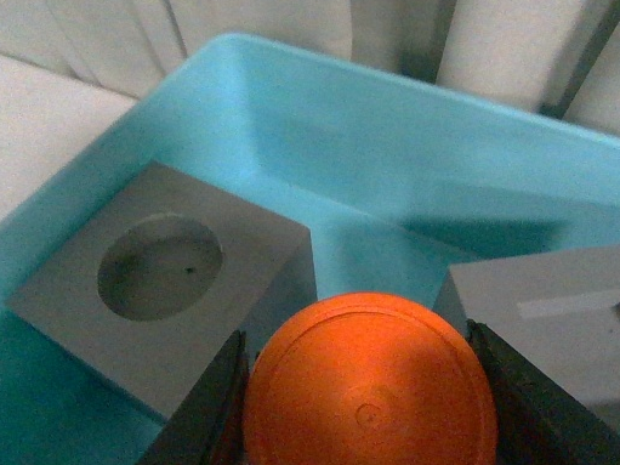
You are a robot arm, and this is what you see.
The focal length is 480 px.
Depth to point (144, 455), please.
~0.067 metres.
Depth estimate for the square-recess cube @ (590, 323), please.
~0.172 metres.
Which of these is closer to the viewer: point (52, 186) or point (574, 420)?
Point (574, 420).
